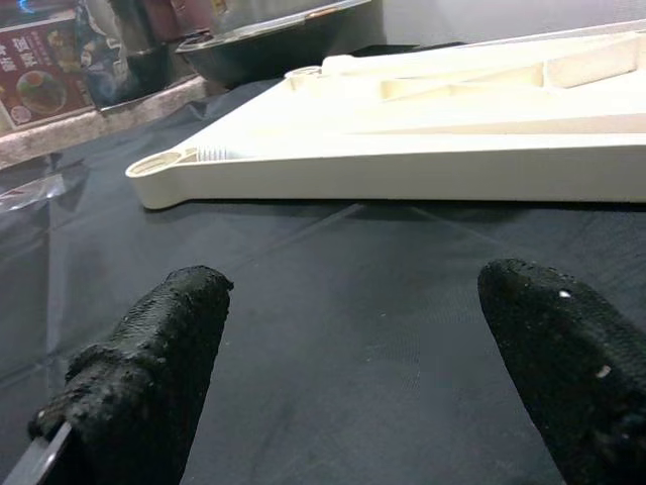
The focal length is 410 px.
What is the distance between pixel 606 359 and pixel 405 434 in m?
0.103

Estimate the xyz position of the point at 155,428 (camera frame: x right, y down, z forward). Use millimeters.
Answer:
(-26, 28, 63)

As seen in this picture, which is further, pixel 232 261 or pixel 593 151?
pixel 232 261

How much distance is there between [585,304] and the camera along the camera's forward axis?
7.0 centimetres

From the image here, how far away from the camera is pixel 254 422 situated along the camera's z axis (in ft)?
0.545

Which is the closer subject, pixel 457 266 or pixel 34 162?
pixel 457 266

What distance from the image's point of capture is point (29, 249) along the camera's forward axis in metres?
0.353

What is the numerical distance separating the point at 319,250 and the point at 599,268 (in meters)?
0.150

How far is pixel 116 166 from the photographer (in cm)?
50.4

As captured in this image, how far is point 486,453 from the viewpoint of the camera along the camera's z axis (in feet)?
0.453

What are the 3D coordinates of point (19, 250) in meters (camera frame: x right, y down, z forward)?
(-0.266, 0.005, 0.355)

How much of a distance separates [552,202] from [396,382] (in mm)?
161

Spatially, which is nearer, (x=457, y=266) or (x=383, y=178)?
(x=457, y=266)

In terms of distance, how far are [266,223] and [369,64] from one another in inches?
13.66

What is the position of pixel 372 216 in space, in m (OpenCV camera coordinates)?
(0.031, -0.019, 0.282)

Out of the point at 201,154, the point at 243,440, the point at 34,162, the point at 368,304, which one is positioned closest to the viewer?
the point at 243,440

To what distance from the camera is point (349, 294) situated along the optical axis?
22.1 centimetres

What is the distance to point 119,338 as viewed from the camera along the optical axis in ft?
0.211

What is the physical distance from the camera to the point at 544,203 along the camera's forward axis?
0.253 m

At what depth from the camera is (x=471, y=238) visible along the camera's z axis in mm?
238

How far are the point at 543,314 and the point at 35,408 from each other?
8.88 inches

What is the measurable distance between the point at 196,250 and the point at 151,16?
3.178ft

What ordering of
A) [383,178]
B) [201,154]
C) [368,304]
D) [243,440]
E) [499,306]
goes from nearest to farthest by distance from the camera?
1. [499,306]
2. [243,440]
3. [368,304]
4. [383,178]
5. [201,154]
